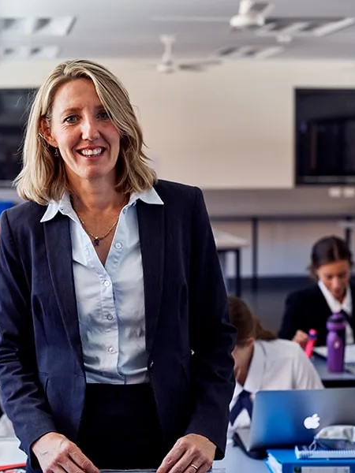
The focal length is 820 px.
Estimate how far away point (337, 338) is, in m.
3.473
